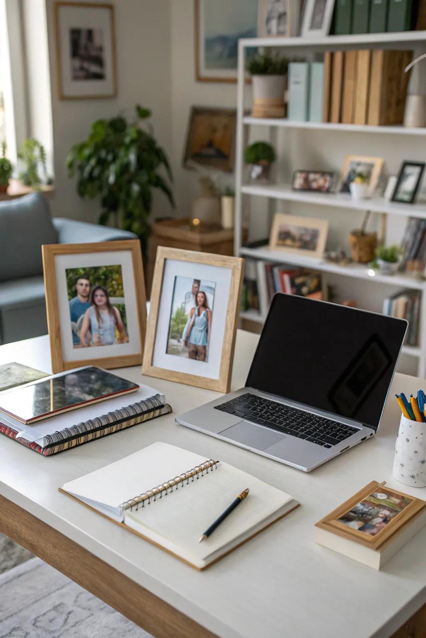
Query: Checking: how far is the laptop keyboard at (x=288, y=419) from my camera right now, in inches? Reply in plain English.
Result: The depth of the laptop keyboard at (x=288, y=419) is 83.1 in.
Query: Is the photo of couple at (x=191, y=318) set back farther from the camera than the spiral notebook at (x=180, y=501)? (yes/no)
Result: Yes
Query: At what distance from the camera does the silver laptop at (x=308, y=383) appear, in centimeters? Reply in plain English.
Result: The z-distance from the camera to the silver laptop at (x=308, y=383) is 217.0 cm.
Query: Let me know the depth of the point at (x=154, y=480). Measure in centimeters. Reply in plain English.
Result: The point at (x=154, y=480) appears at a camera distance of 187.6 cm.
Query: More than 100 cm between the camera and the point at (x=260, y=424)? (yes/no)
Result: Yes
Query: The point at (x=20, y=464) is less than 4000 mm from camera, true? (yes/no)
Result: Yes
